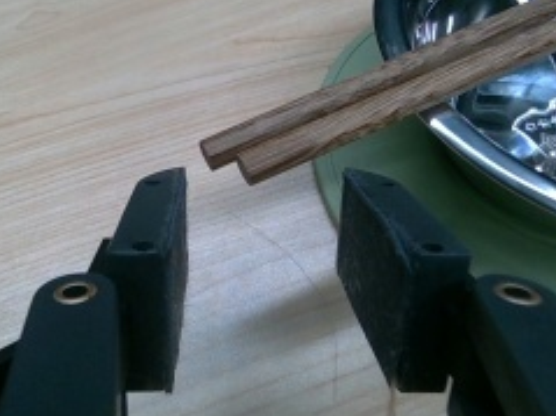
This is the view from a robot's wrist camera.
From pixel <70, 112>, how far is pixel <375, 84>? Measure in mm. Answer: 123
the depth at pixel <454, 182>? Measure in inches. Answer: 6.5
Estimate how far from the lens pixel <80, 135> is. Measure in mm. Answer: 183
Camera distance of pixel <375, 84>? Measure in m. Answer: 0.125
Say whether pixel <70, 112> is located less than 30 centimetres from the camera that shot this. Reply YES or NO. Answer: YES
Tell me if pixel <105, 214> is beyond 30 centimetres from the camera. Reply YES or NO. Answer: NO
